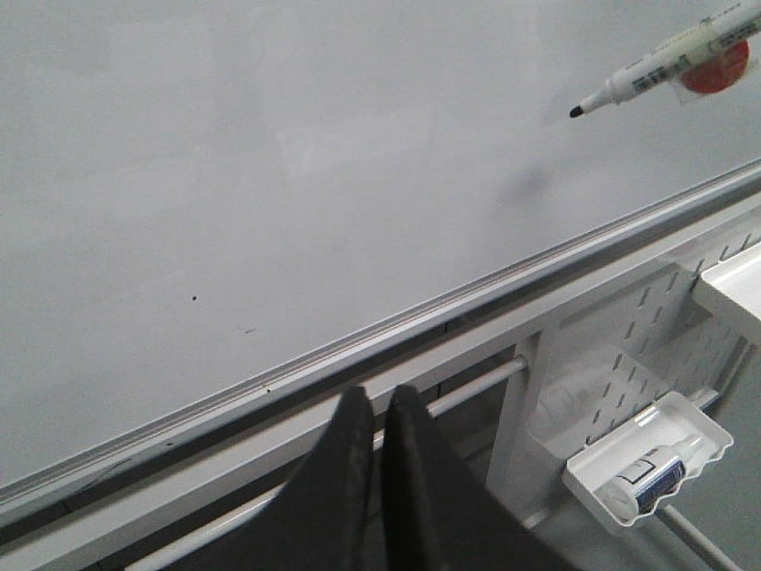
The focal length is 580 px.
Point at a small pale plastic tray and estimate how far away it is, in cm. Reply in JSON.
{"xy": [672, 416], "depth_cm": 71.1}
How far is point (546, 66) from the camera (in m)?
0.283
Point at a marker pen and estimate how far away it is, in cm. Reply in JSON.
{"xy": [691, 48], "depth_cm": 24.8}
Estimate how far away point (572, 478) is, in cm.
64.0
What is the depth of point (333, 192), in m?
0.249
